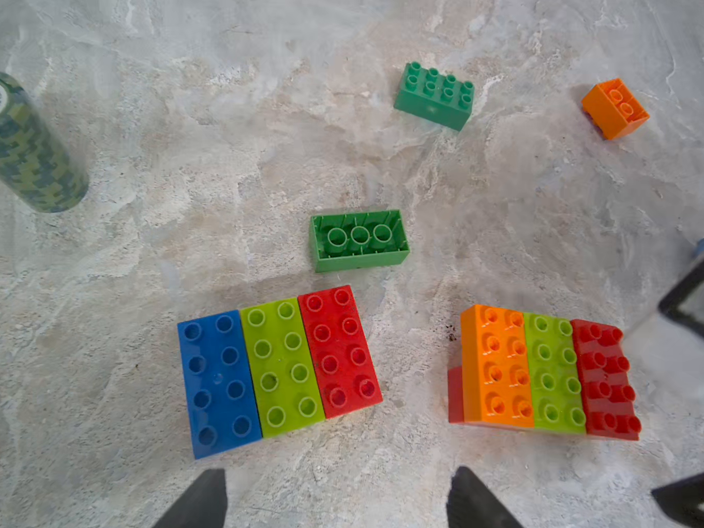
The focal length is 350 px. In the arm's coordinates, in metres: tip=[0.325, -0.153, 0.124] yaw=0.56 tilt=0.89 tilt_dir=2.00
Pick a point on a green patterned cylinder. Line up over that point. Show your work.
Green patterned cylinder: pixel (7, 140)
Going straight down, the gripper lands at: (305, 461)
Error right in the picture ≈ -0.159 m
Error up in the picture ≈ 0.138 m
Picture right, in the arm's axes = (cos(yaw), sin(yaw)) = (cos(0.56), sin(0.56)) = (0.847, 0.531)
Picture up, in the arm's axes = (-sin(yaw), cos(yaw)) = (-0.531, 0.847)
Move = error right × picture right + error up × picture up = -0.159 × (0.847, 0.531) + 0.138 × (-0.531, 0.847) = (-0.208, 0.032) m
Goal = tip + move = (0.325, -0.153) + (-0.208, 0.032) = (0.117, -0.121) m
Distance to move = √((-0.208)² + 0.032²) = 0.210 m
Lined up before moving (within 0.02 m)? 0.210 ≥ 0.02, so no
